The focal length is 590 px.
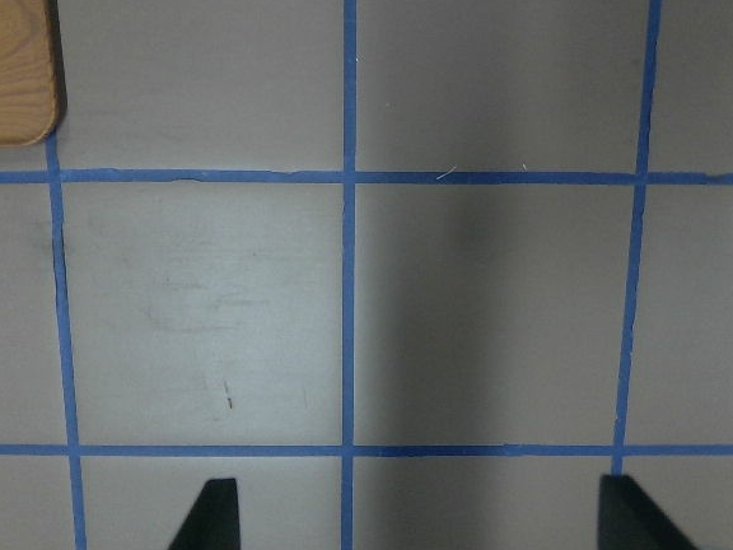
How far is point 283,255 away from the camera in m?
0.492

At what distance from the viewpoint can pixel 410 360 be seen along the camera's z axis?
19.97 inches

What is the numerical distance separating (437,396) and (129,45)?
38.3 centimetres

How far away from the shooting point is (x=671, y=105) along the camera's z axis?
474 millimetres

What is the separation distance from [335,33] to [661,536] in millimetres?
433

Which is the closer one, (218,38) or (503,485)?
(218,38)

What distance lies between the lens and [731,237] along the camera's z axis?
49.1 centimetres

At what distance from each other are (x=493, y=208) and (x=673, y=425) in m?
0.254

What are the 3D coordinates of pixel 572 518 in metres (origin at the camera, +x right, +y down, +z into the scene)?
(0.186, 0.221, 0.531)

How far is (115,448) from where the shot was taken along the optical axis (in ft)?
1.702

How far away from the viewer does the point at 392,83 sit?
47.1 cm

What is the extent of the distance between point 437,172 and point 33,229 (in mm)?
336

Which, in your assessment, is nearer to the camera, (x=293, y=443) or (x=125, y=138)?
(x=125, y=138)

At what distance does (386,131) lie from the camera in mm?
477

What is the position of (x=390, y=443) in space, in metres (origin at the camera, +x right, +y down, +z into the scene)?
(0.021, 0.149, 0.519)

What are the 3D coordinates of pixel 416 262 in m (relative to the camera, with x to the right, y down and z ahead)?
(0.042, -0.010, 0.494)

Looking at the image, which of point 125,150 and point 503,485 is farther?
point 503,485

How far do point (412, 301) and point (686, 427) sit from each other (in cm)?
26.9

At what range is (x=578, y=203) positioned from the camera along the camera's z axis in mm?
486

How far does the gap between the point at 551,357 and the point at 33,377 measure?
17.59 inches

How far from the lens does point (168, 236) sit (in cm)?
48.9
